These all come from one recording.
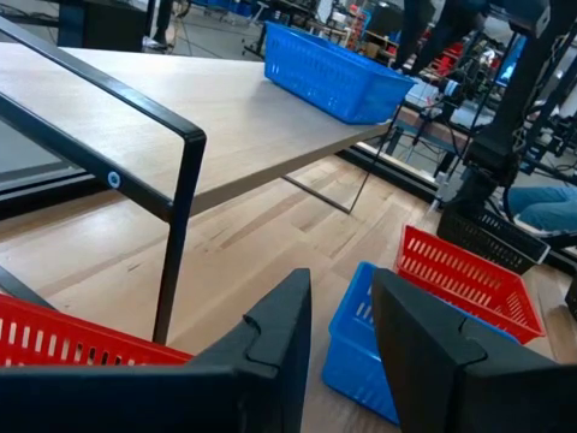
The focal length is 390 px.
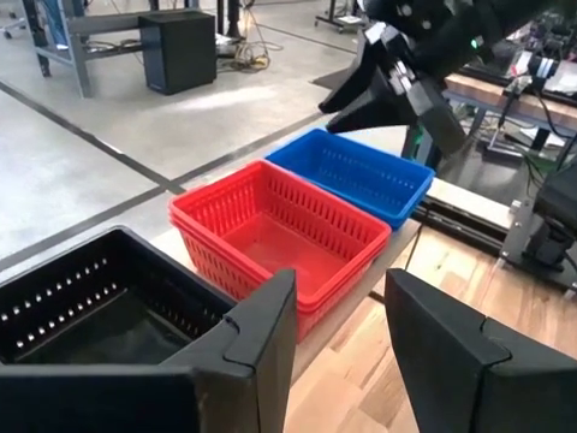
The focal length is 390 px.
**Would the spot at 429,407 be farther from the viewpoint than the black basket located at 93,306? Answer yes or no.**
no

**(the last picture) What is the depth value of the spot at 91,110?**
2894 millimeters

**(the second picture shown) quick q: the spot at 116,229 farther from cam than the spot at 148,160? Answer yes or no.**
no

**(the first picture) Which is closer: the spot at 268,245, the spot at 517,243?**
the spot at 268,245

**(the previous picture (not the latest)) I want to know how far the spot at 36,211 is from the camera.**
361 millimeters

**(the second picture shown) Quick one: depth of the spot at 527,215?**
715 millimeters

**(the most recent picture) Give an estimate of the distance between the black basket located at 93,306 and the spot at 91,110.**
3002 millimeters

